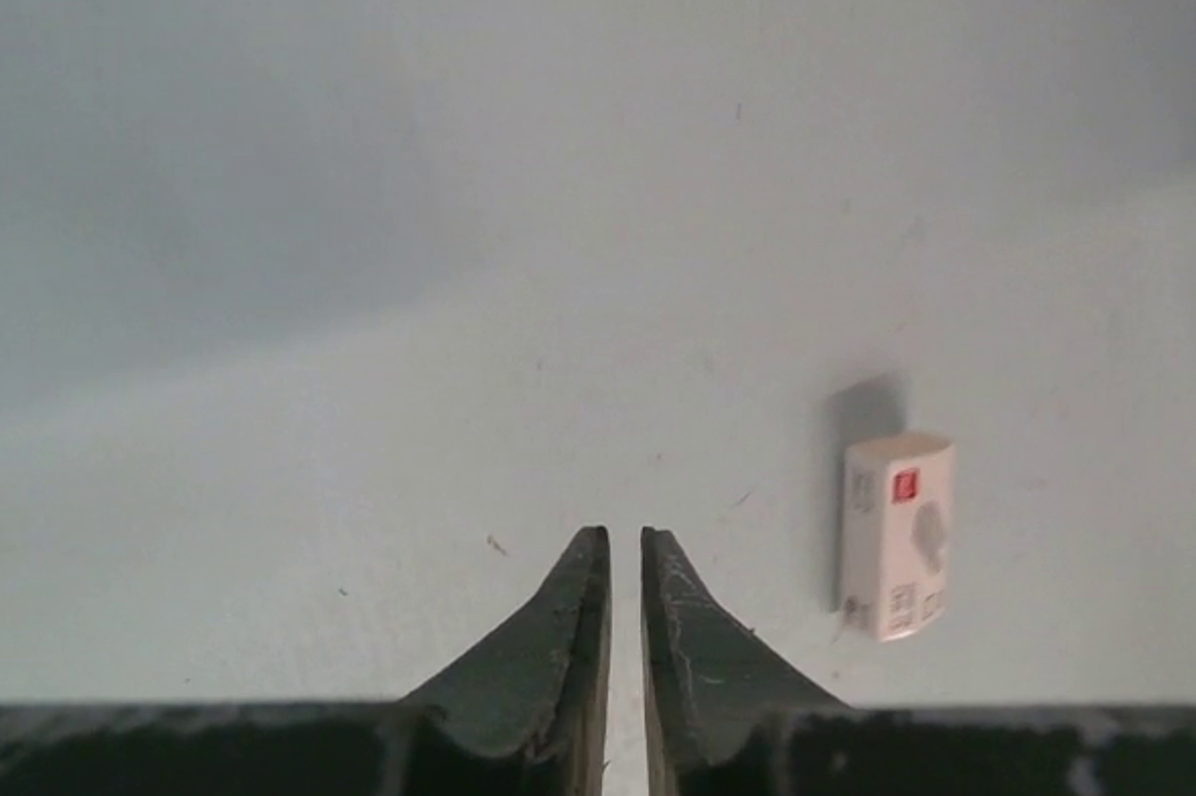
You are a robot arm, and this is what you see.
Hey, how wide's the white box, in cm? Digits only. 3.0
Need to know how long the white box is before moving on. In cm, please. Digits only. 5.8
